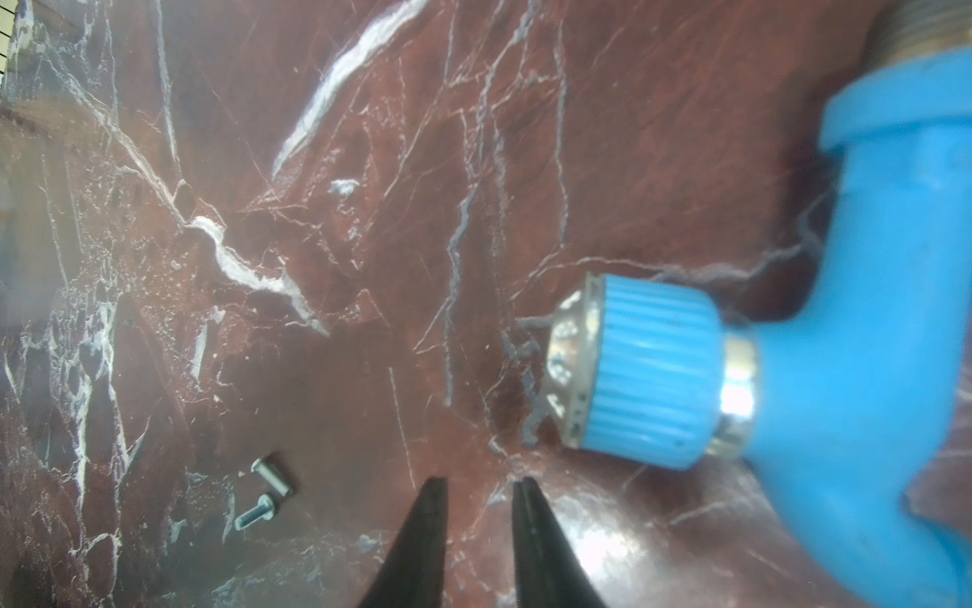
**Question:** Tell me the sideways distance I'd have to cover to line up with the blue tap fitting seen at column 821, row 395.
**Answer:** right: 62 mm

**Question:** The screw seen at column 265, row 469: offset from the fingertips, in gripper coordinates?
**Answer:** left: 105 mm, down: 56 mm and forward: 51 mm

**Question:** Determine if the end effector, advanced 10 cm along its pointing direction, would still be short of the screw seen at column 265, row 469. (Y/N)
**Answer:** N

